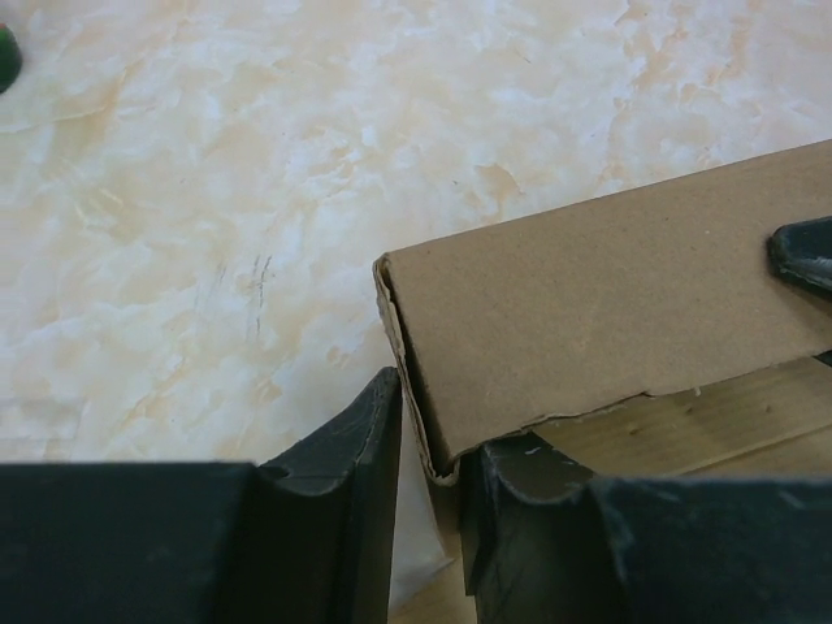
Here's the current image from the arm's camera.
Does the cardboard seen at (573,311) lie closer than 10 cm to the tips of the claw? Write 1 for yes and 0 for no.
1
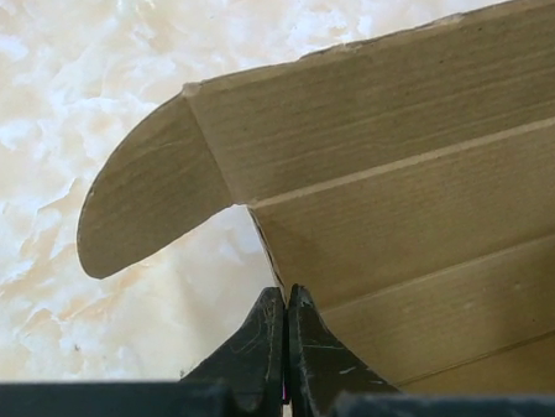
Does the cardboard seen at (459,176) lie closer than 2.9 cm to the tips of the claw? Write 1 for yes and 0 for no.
0
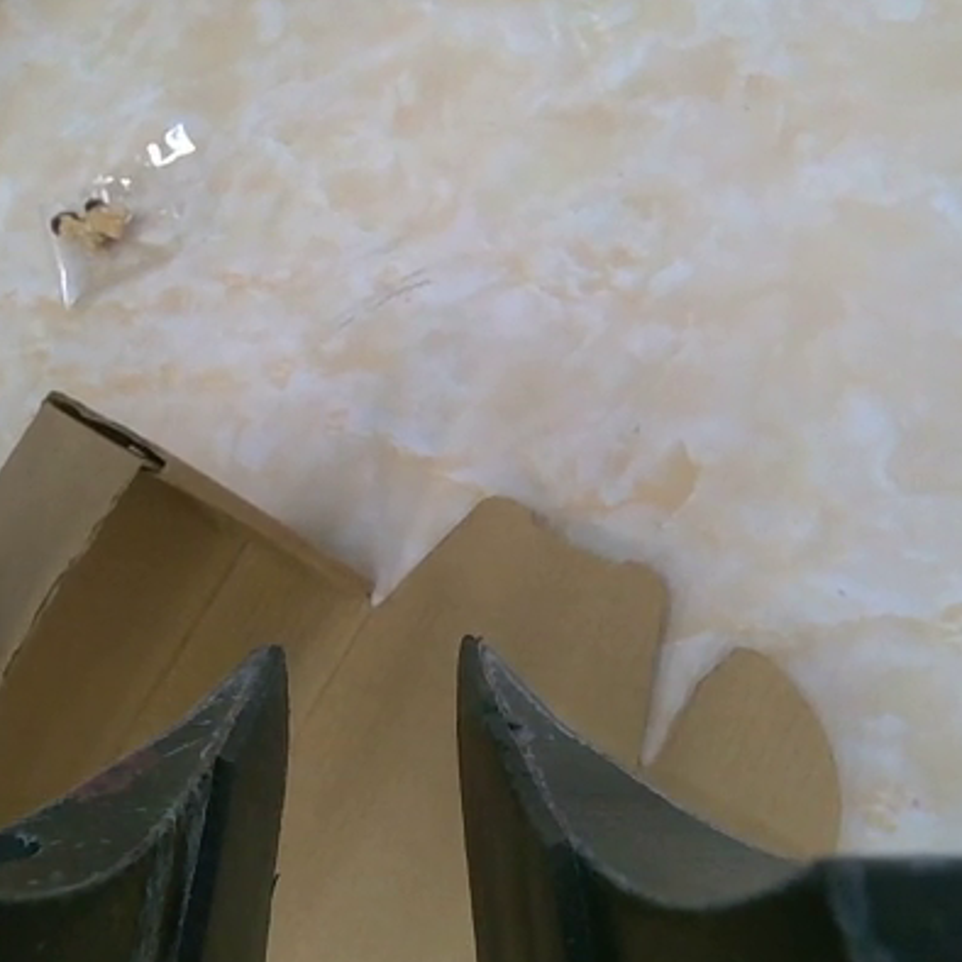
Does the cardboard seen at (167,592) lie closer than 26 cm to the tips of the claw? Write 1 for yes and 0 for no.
1
